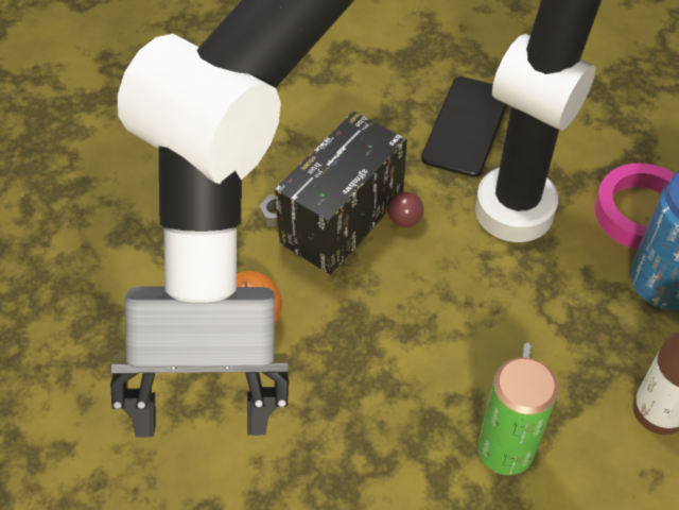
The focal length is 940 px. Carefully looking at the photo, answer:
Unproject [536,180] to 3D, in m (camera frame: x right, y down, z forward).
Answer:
(0.203, -0.077, 0.973)

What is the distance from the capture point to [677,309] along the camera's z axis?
3.188 ft

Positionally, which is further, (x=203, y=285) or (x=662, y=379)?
(x=662, y=379)

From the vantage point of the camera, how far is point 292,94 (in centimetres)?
116.9

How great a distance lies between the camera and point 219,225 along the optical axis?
56.8 cm

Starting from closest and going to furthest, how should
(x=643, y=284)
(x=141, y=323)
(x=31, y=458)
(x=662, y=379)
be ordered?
(x=141, y=323), (x=662, y=379), (x=31, y=458), (x=643, y=284)

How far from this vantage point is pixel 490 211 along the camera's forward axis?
101.4 cm

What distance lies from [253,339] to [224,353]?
20 millimetres

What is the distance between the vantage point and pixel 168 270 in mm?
583

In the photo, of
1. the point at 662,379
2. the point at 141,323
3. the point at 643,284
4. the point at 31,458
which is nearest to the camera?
the point at 141,323

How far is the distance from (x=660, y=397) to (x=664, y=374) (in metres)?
0.034

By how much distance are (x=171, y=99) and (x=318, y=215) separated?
407mm

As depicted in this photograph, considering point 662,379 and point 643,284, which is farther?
point 643,284

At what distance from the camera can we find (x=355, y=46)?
3.999 feet

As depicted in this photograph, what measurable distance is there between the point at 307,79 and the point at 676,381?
0.595 m

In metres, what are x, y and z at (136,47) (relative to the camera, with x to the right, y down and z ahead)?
(-0.264, -0.269, 1.222)

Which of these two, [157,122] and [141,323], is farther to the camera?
[141,323]

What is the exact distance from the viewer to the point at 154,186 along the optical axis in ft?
3.555

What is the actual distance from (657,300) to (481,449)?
0.838 feet

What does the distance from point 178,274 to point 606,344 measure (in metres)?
0.535

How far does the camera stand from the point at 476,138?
111.1 cm

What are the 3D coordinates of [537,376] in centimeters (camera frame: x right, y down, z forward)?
(16.5, 10.1, 78.4)

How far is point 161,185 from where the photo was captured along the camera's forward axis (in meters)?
0.570
